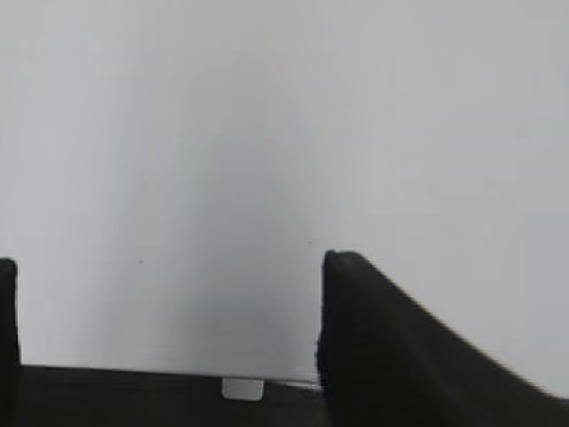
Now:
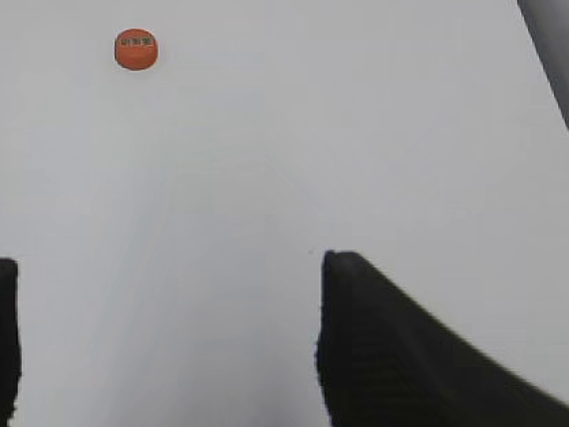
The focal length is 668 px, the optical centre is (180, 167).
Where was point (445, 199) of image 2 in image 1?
[473, 82]
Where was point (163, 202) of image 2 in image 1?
[159, 84]
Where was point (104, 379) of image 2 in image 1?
[96, 280]
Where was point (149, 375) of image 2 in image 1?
[142, 276]
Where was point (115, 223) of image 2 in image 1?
[106, 108]
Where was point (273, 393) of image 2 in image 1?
[269, 295]
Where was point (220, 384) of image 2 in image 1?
[215, 285]
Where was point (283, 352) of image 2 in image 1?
[281, 253]
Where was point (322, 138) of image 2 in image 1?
[343, 5]
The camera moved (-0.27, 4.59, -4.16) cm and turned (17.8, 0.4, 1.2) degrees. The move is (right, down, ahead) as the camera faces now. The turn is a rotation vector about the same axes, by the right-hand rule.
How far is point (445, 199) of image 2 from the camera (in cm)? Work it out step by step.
In image 1: (473, 82)
Lens distortion: small
Corrected for the turn = (473, 82) rotated by (-17.8, -0.4, -1.2) degrees = (470, 285)
Disparity in y = 285 − 199 = 86 px
Pixels from centre = 285 − 167 = 118 px
Depth = (focal length × move down − pixels from centre × move ahead) / disparity = (668 × 4.59 − 118 × (-4.16)) / 86 = (3066.12 − (-490.88)) / 86 = 3557 / 86 = 41.4 cm
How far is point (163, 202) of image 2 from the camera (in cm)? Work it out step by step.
In image 1: (159, 84)
Lens distortion: small
Corrected for the turn = (159, 84) rotated by (-17.8, -0.4, -1.2) degrees = (155, 294)
Disparity in y = 294 − 202 = 92 px
Pixels from centre = 294 − 167 = 127 px
Depth = (focal length × move down − pixels from centre × move ahead) / disparity = (668 × 4.59 − 127 × (-4.16)) / 92 = (3066.12 − (-528.32)) / 92 = 3594.44 / 92 = 39.1 cm
